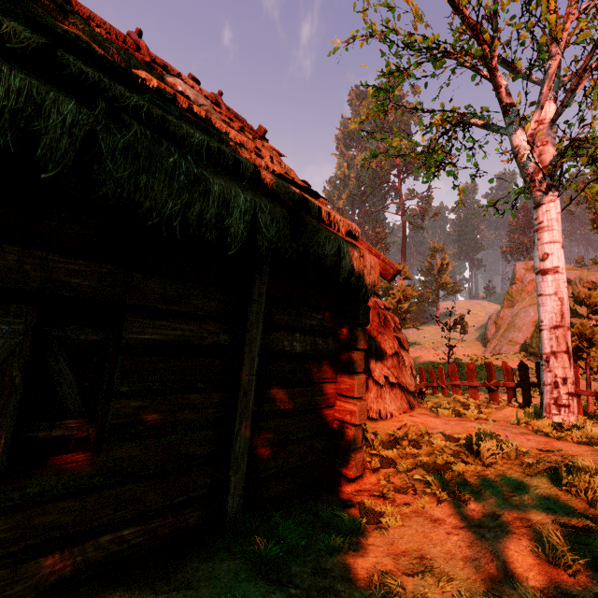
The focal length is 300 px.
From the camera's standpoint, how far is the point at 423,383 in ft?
36.9

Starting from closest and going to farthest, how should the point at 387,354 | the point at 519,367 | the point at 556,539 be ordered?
1. the point at 556,539
2. the point at 387,354
3. the point at 519,367

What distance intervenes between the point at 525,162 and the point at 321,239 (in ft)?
24.7

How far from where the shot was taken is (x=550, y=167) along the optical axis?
7.56 m

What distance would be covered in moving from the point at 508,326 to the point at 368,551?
36.0 metres

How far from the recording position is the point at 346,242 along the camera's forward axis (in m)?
4.40

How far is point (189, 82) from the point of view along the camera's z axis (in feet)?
22.1

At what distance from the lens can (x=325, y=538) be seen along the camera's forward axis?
10.2ft

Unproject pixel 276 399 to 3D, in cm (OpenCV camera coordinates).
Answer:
(-29, 128, 380)

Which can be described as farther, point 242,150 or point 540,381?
point 540,381

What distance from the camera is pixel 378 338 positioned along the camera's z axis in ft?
22.5

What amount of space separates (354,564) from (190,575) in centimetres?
150

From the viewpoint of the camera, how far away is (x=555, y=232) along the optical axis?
24.8 ft

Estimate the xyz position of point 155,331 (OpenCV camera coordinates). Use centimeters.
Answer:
(-134, 30, 279)

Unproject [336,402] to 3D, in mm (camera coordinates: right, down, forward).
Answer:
(587, 1602, 4641)

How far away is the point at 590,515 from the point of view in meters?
2.91

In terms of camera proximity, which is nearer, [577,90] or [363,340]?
[363,340]

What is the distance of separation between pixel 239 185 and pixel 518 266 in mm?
45026

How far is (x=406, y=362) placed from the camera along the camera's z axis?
7020 mm

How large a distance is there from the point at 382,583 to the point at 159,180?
3816 millimetres

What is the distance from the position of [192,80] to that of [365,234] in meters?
65.3

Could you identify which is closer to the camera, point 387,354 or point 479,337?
point 387,354

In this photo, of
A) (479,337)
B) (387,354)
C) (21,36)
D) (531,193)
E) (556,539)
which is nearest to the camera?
(21,36)
